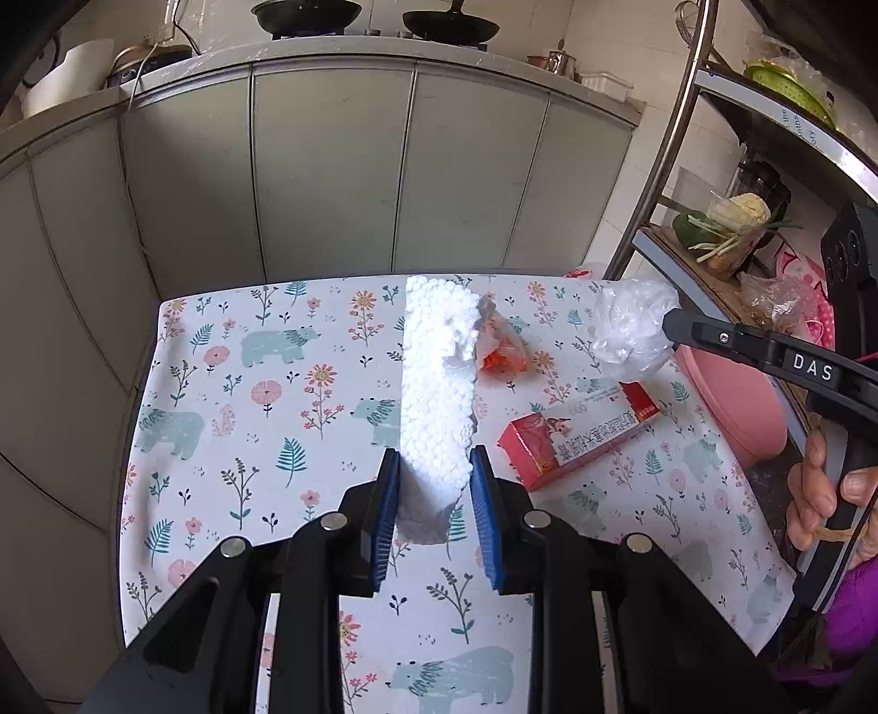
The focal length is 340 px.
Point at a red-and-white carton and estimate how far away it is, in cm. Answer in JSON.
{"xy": [577, 434], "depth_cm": 20.5}
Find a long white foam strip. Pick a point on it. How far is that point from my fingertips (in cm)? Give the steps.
Where the fingertips would meet: at (436, 461), depth ≈ 13.1 cm
Long white foam strip: at (437, 385), depth ≈ 12.2 cm
Forward = object depth − fingertip depth = 12.2 − 13.1 = -0.9 cm
Right of the fingertips ≈ 0.0 cm
Down from the fingertips ≈ -3.1 cm
Distance = √(forward² + right² + down²) = √((-0.9)² + 0.0² + (-3.1)²) = 3.2 cm
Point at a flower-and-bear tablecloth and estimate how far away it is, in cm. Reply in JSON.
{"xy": [247, 440], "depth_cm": 18.9}
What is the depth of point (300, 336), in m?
0.251
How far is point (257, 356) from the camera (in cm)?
23.2
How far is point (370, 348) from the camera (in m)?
0.254
